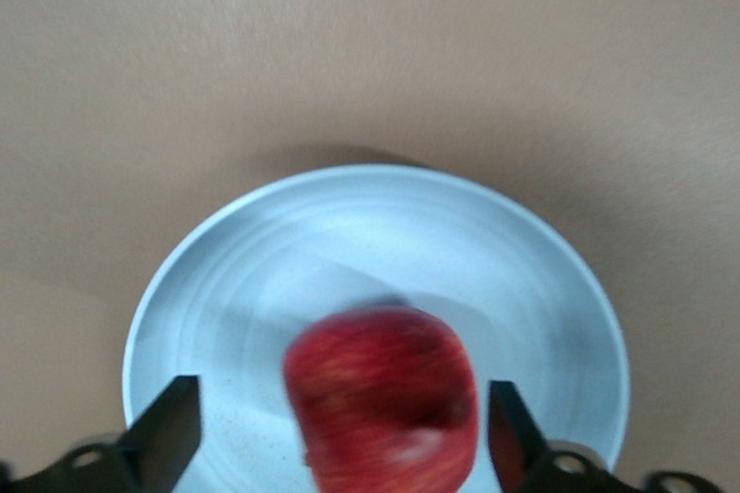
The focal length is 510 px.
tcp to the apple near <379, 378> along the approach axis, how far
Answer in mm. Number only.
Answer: 9
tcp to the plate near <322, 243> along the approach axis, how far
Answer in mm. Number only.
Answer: 47
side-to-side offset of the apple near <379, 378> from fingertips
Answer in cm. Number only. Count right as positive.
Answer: +1.1
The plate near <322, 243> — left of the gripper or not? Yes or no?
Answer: yes
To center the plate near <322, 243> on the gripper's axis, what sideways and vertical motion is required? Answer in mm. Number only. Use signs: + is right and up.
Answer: (-12, +49)
